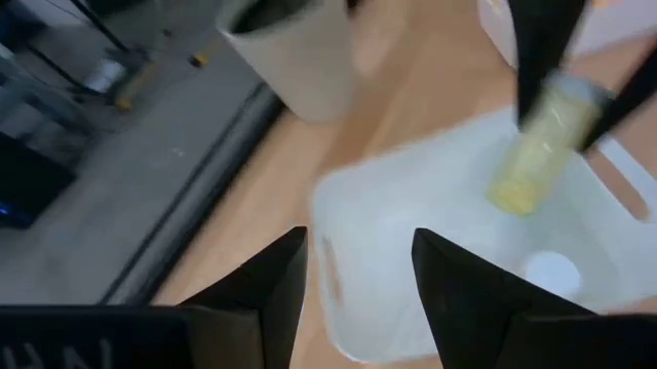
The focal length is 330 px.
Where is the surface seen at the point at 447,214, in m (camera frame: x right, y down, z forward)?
(0.102, 0.024, 0.295)

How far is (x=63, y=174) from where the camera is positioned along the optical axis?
7.734 feet

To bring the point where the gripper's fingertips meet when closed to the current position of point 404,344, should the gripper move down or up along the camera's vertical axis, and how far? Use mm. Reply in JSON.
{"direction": "down", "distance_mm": 100}

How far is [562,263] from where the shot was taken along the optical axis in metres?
0.187

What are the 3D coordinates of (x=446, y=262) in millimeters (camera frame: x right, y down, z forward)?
(28, 18, 81)

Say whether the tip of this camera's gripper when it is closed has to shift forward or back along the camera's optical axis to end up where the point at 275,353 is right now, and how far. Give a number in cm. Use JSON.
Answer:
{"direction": "back", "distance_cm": 3.9}

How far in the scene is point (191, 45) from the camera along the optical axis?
9.213ft

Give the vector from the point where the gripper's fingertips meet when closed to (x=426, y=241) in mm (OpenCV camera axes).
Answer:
(17, -4, -16)

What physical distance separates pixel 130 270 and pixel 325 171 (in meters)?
1.702

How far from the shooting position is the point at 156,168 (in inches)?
80.89

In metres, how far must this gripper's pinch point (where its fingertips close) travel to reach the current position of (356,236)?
0.205

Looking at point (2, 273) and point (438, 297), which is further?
point (2, 273)

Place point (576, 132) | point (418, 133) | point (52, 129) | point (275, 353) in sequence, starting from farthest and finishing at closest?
point (52, 129) → point (418, 133) → point (576, 132) → point (275, 353)

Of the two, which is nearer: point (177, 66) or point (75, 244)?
point (75, 244)

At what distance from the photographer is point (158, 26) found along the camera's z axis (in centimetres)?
334.0

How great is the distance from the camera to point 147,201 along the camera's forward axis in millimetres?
1919

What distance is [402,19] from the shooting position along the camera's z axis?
47.8 cm

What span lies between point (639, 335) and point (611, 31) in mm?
397

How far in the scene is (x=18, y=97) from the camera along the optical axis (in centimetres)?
220.6

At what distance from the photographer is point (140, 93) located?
2671 millimetres

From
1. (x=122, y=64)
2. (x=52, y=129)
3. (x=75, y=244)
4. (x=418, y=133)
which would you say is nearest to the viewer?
(x=418, y=133)

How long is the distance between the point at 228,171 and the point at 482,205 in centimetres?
29.2

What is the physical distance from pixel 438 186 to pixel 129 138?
2603 millimetres

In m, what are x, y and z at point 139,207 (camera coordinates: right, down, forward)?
(-1.118, 0.114, 1.918)

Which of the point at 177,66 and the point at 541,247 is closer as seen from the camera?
the point at 541,247

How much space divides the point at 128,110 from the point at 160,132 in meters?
0.599

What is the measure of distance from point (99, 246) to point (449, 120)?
2.128m
